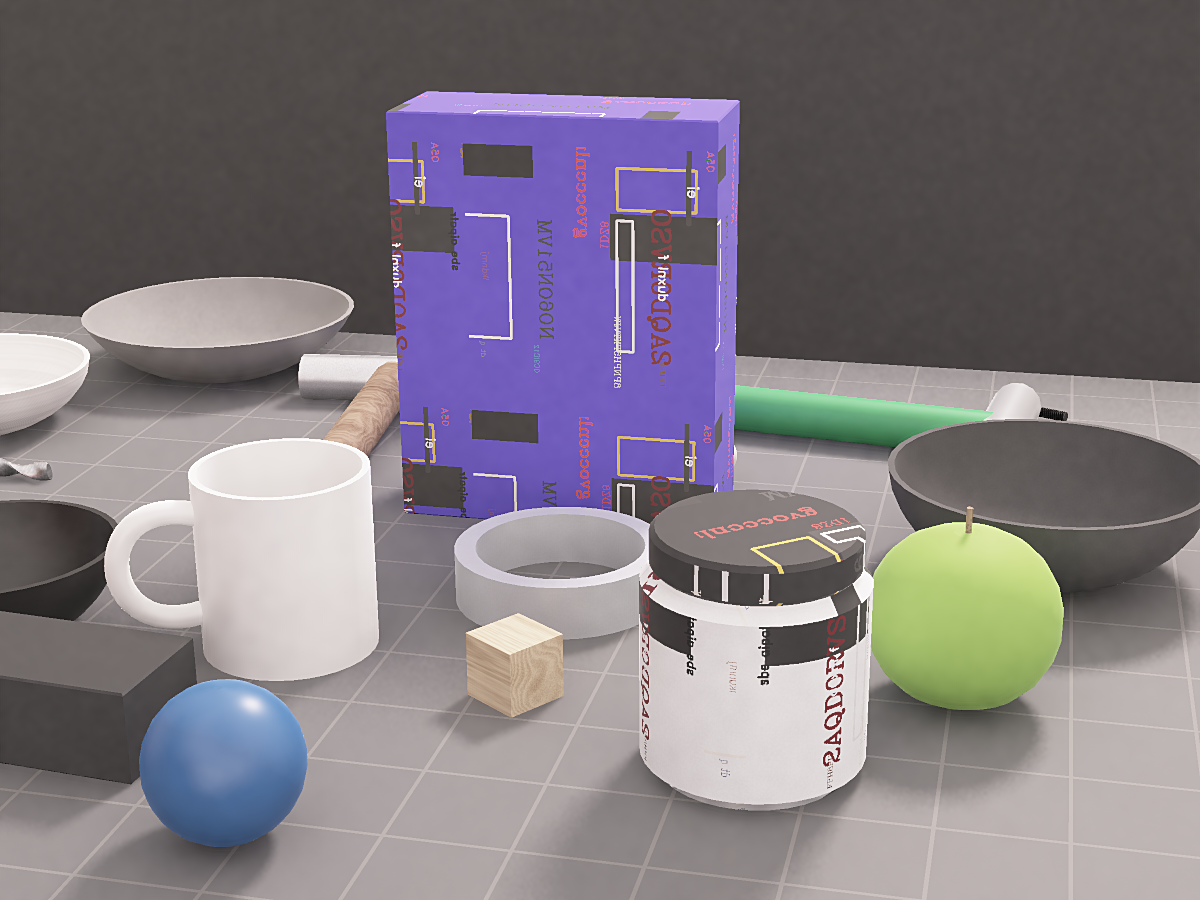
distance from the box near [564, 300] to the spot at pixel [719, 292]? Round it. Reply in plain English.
Roughly 3 inches.
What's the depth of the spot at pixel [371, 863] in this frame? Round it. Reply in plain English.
25 inches, roughly.
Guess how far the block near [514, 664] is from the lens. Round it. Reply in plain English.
The block near [514, 664] sits about 29 inches away.
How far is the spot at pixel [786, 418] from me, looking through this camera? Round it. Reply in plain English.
Somewhere near 41 inches.
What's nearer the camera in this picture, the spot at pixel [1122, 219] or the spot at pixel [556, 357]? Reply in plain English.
The spot at pixel [556, 357] is closer.
